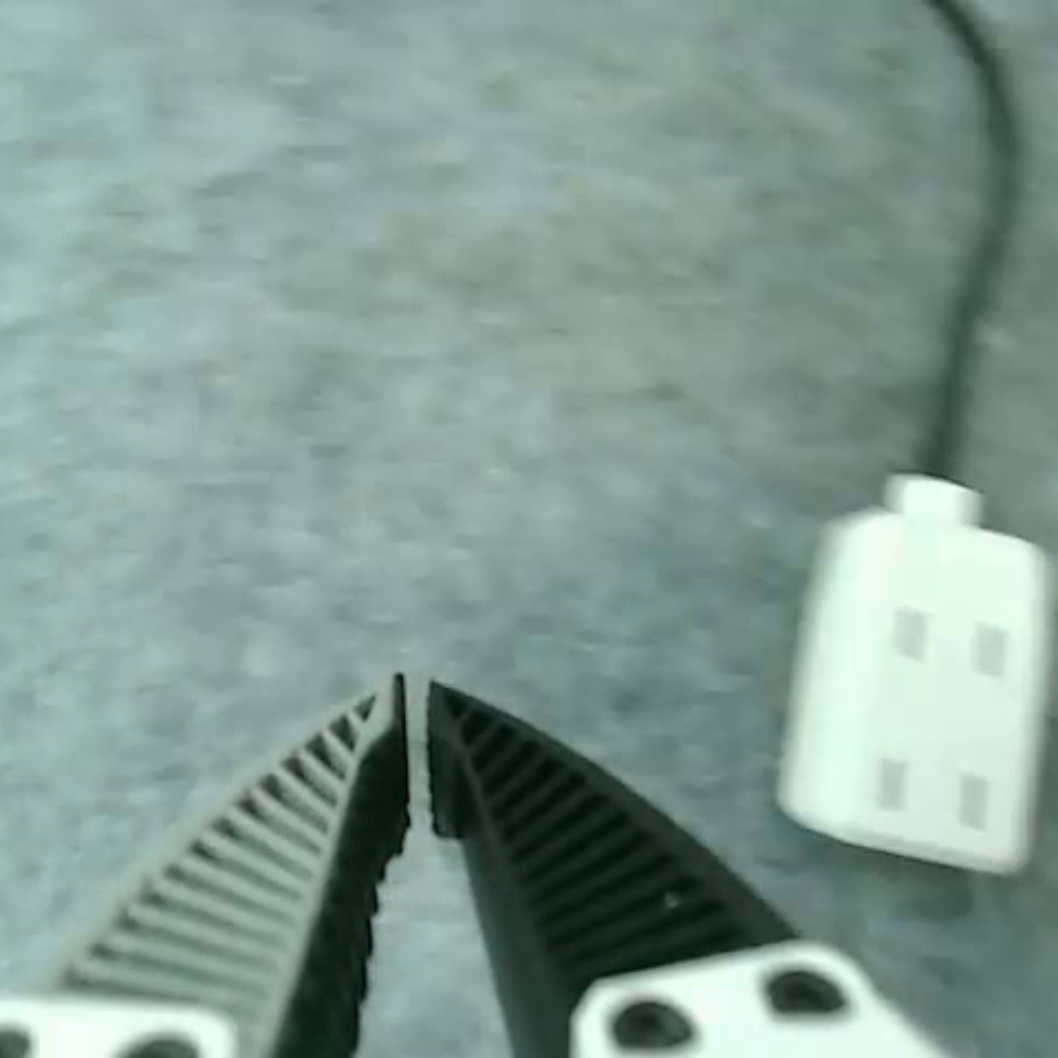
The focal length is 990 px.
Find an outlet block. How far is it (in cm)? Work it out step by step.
Location: (918, 686)
Edges: (900, 854), (950, 480)
Apparent size = √((950 - 900)² + (854 - 480)²) = 377 px
Physical size ≈ 5.6 cm
Depth = focal length · physical size / apparent size = 990 · 5.6 / 377 = 14.7 cm
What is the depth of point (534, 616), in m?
0.165
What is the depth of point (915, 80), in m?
0.178
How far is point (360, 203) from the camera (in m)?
0.177
